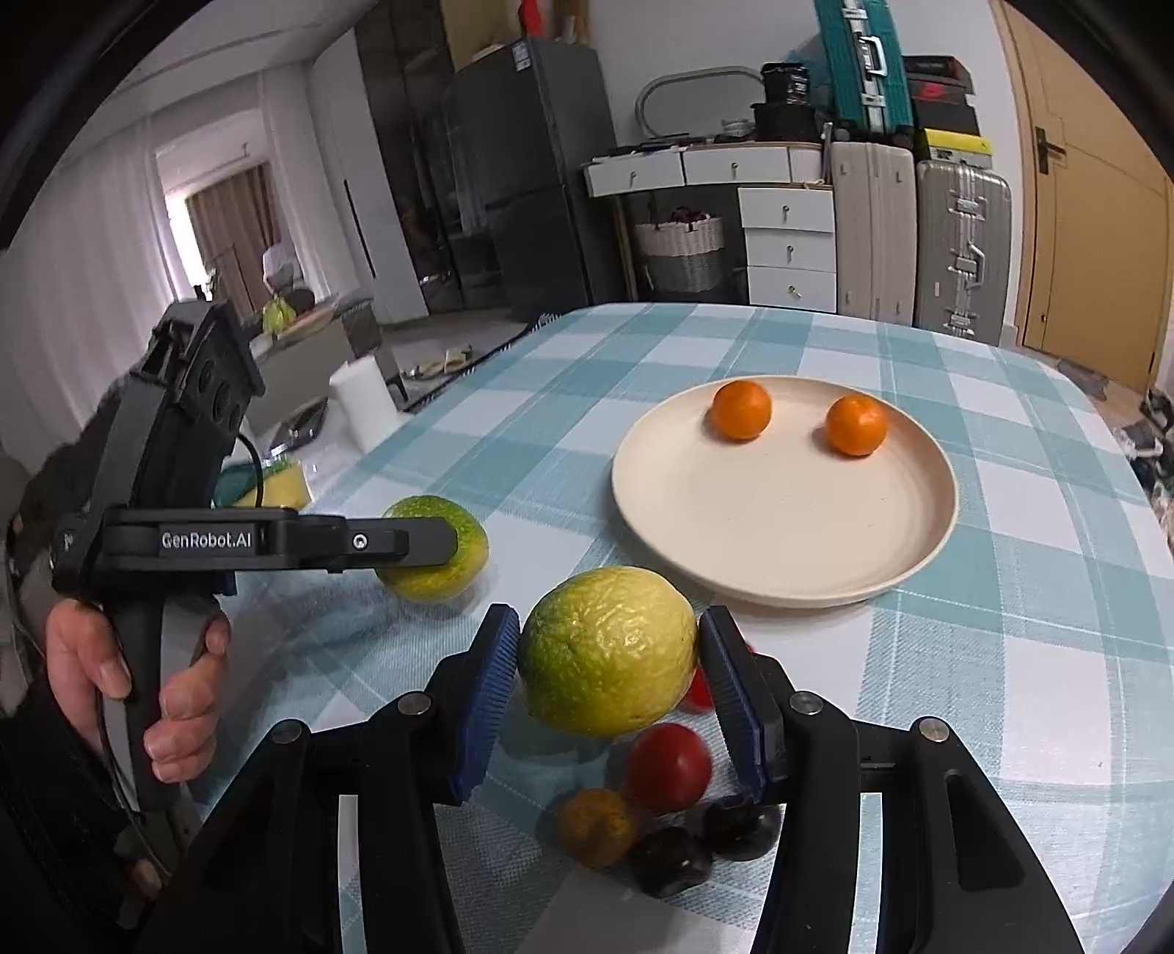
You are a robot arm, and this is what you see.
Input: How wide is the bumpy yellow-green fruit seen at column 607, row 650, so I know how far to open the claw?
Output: 44 millimetres.
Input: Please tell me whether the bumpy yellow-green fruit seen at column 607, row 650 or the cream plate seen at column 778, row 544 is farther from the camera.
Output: The cream plate.
